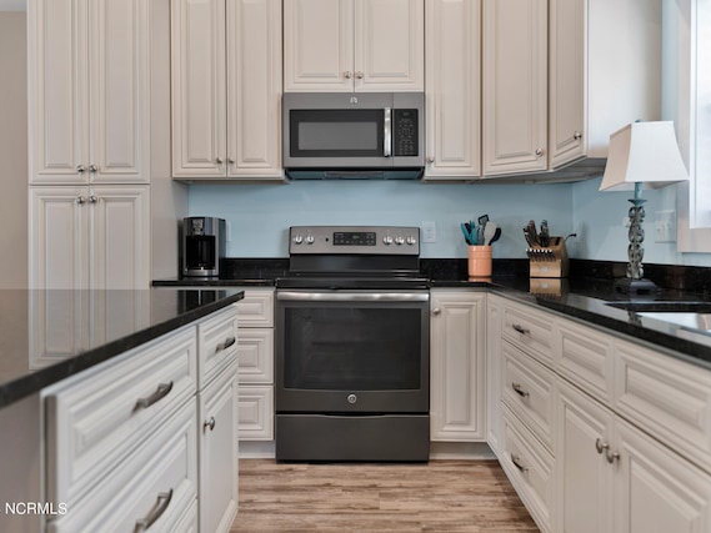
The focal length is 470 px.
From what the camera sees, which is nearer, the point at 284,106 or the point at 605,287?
the point at 605,287

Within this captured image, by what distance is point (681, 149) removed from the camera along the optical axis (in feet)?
5.65

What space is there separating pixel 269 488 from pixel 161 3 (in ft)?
8.04

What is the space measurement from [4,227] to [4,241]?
0.33 feet

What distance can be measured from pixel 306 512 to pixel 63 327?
1.43m

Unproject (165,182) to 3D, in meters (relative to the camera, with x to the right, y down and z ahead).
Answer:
(-1.02, -0.45, 2.49)

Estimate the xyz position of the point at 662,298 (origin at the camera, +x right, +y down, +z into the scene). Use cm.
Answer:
(98, 10, 148)

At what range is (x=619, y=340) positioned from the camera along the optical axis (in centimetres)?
110

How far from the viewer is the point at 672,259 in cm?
180

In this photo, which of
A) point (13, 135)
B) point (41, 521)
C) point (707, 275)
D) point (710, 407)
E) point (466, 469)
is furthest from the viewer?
point (13, 135)

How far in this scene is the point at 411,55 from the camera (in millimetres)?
2457

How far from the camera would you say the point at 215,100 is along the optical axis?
2481 millimetres

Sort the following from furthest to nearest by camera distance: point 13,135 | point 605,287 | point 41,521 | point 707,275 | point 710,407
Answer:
point 13,135
point 605,287
point 707,275
point 710,407
point 41,521

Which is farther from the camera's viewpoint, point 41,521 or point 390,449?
point 390,449

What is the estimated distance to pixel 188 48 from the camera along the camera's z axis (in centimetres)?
247

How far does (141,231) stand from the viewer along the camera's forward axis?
91.7 inches

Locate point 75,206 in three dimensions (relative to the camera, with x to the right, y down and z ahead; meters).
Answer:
(-1.41, -0.30, 2.34)

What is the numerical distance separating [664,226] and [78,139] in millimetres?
2694

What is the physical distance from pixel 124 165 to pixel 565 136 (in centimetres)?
208

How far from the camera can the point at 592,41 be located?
181cm

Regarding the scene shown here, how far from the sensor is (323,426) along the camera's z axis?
2.27 m

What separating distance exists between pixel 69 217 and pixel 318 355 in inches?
56.4
